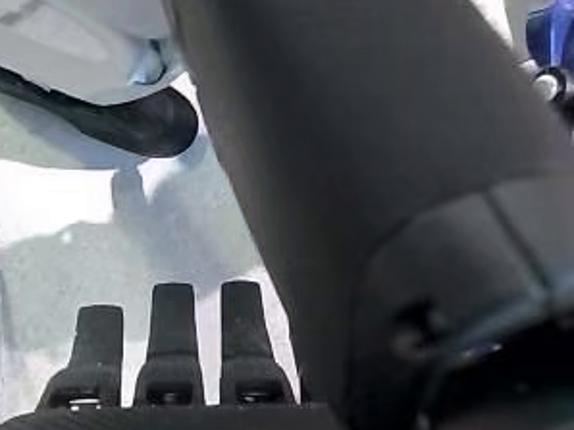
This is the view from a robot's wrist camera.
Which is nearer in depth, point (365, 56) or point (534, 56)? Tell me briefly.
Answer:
Closer: point (365, 56)
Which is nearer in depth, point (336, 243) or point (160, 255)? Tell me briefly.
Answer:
Closer: point (336, 243)
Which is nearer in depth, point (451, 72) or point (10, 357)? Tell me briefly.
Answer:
Closer: point (451, 72)
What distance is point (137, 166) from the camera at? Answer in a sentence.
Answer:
I'd estimate 20.9 inches.
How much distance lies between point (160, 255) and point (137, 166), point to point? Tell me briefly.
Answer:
About 3.3 inches apart.
